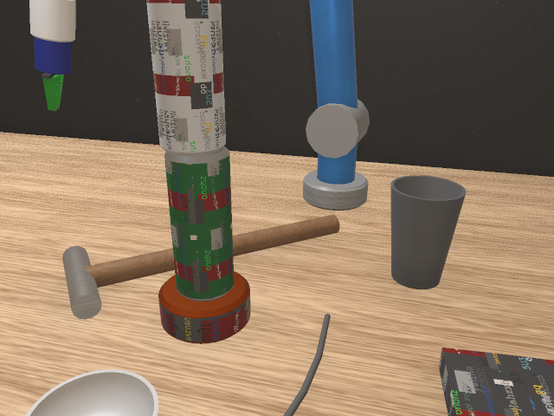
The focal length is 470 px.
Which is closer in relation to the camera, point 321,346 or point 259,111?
point 321,346

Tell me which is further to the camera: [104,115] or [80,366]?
[104,115]

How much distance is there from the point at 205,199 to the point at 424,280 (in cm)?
25.7

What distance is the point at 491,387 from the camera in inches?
13.61

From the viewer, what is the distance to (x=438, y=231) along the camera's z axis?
0.470 metres

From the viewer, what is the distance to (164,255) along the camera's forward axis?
52.2 cm

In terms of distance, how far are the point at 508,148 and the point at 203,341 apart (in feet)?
2.231

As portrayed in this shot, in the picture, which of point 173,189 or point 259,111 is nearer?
point 173,189

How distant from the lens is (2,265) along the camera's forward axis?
54.6 centimetres

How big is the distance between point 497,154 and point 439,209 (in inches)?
18.68

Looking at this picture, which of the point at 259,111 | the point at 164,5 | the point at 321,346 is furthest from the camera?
the point at 259,111

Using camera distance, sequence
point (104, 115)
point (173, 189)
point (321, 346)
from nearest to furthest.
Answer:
point (173, 189)
point (321, 346)
point (104, 115)

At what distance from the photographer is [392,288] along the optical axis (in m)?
0.507

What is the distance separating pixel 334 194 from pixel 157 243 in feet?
0.846

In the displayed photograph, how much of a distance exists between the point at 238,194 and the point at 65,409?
0.460 metres

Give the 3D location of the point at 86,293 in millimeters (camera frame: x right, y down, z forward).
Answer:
(-180, 80, 447)

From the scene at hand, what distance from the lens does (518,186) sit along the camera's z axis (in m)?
0.797

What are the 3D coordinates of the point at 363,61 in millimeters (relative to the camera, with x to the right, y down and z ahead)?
(155, -264, 852)

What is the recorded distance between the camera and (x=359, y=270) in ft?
1.771

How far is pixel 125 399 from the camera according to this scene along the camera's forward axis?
0.347 m

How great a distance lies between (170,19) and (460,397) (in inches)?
13.14

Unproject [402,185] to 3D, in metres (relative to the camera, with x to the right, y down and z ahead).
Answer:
(0.137, -0.025, 0.516)

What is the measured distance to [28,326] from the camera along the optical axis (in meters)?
0.443
